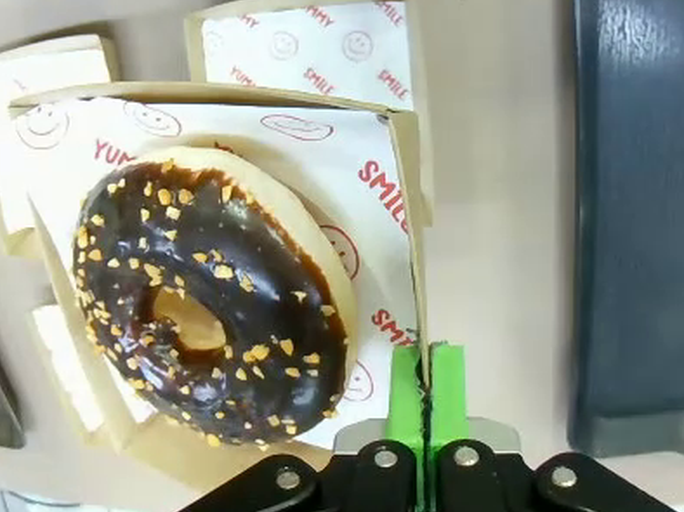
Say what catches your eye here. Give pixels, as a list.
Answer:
- chocolate donut (205, 295)

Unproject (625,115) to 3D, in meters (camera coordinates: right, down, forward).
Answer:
(0.168, -0.083, 0.341)

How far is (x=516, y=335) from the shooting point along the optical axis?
0.43 m

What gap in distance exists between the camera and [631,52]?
0.33 metres

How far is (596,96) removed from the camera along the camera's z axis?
33.8cm

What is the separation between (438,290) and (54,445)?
1.357 feet

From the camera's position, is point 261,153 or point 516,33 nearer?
point 261,153

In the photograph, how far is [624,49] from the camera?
0.32 metres

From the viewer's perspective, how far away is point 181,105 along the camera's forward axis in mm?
138

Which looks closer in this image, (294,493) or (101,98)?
(294,493)

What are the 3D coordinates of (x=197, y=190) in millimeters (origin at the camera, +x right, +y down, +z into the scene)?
(-32, -14, 134)

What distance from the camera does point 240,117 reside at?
135mm

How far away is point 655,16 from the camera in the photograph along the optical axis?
12.29 inches

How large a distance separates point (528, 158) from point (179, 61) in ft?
0.74

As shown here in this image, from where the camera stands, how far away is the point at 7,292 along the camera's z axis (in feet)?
1.58

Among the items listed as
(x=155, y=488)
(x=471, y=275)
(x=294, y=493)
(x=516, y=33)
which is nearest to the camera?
(x=294, y=493)

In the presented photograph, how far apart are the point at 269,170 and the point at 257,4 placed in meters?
0.25

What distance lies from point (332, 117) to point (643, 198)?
30.2 cm
